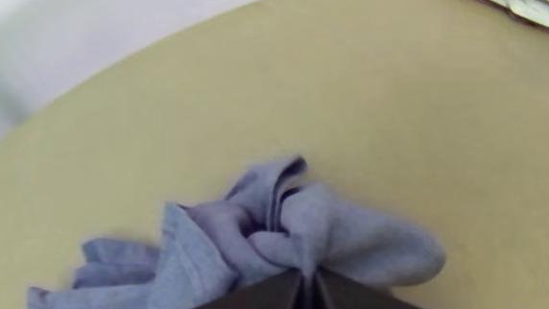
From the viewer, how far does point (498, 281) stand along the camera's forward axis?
8.94 inches

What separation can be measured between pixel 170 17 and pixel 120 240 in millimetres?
387

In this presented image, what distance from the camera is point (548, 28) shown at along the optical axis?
404mm

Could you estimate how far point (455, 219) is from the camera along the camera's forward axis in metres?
0.27

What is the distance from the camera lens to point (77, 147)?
1.213 ft

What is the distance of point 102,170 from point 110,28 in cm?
27.4

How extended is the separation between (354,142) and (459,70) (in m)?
0.18

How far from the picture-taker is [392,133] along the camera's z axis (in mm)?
320

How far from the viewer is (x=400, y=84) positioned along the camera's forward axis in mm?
355

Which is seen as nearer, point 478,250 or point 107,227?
point 478,250

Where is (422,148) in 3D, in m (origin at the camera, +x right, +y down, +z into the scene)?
(0.147, -0.009, 0.307)

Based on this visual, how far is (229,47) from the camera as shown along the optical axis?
1.379 feet

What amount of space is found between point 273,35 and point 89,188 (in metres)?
0.30

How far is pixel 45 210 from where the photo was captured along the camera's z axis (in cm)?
32.8

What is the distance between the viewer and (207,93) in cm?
38.0

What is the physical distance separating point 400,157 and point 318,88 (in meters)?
0.12

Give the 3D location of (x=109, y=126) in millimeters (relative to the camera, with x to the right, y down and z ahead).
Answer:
(-206, -39, 378)

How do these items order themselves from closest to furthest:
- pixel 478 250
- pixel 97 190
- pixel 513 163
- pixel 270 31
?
pixel 478 250, pixel 513 163, pixel 97 190, pixel 270 31

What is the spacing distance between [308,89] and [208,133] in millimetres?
119

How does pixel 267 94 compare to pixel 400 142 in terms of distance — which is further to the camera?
pixel 267 94

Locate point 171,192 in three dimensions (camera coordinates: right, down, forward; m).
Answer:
(-0.103, 0.036, 0.316)

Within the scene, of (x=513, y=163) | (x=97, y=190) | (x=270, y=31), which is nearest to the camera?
(x=513, y=163)
